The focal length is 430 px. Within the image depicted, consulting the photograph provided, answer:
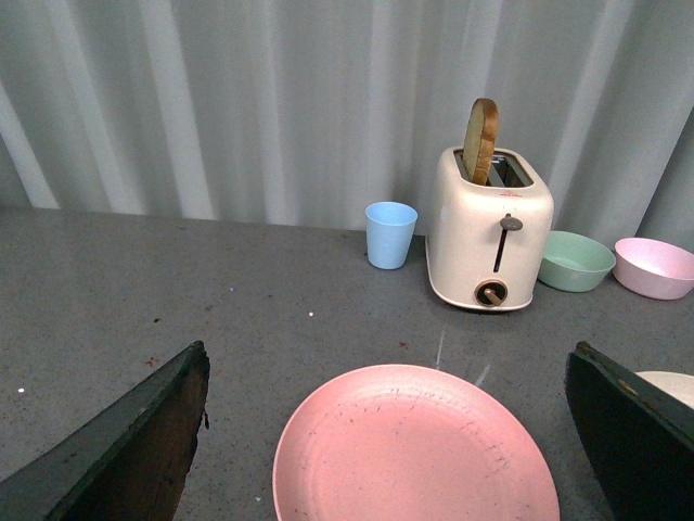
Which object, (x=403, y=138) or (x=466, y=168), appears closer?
(x=466, y=168)

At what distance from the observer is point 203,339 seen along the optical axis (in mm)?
520

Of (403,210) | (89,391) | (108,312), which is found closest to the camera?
(89,391)

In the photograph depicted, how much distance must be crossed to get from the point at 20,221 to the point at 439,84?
77.9 centimetres

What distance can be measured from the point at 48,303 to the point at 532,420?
0.614 meters

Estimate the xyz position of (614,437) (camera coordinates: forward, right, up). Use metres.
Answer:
(0.083, 0.052, -0.033)

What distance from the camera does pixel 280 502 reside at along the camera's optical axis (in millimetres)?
331

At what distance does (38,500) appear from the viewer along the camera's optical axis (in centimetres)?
5.6

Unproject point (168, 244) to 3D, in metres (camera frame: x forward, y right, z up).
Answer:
(0.723, -0.298, 0.037)

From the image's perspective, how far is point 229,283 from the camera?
62.4 cm

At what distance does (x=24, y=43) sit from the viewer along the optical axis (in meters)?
0.672

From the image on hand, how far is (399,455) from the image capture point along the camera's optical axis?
1.287ft

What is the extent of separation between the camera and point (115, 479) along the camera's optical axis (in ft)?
0.212

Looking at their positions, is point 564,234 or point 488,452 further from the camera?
point 564,234

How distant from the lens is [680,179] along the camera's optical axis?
672mm

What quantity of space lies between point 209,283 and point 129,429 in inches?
22.72

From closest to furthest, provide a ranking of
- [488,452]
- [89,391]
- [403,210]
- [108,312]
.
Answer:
[488,452] < [89,391] < [108,312] < [403,210]

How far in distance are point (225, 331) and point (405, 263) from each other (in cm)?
29.8

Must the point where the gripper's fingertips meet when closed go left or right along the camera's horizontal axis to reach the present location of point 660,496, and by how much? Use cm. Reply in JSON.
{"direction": "right", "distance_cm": 4.5}

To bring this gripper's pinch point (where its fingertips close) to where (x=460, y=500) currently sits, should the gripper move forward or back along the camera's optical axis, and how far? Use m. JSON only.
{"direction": "forward", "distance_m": 0.254}

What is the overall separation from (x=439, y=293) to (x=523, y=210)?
0.512 ft

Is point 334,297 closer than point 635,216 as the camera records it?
Yes

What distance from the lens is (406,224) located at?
61.6 cm

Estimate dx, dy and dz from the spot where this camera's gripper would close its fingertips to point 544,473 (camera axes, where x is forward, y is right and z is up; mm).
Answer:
(258, 158, -152)

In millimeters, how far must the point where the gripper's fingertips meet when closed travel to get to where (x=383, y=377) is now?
361

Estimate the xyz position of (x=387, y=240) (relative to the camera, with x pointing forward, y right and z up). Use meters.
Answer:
(0.633, 0.060, 0.038)

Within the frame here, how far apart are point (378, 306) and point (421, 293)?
0.070 metres
